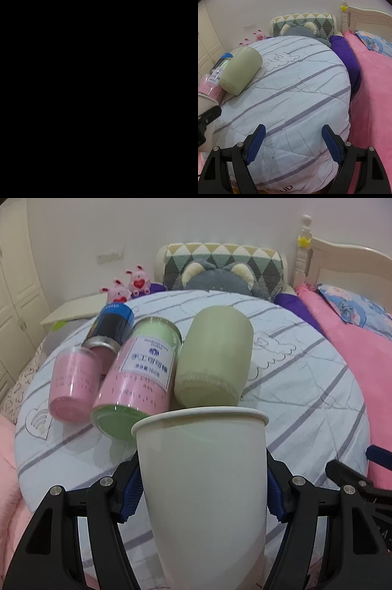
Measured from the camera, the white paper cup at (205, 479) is 6.6 centimetres away.
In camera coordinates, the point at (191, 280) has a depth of 78.6 centimetres.
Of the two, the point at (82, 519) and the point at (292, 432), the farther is the point at (292, 432).
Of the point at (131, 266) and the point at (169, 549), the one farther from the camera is the point at (131, 266).
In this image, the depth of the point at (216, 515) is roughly 6.2 centimetres.
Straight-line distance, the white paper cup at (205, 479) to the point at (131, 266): 141.4 centimetres.
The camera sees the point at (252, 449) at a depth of 7.5 centimetres.
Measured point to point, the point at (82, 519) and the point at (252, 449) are 15.8 centimetres apart.
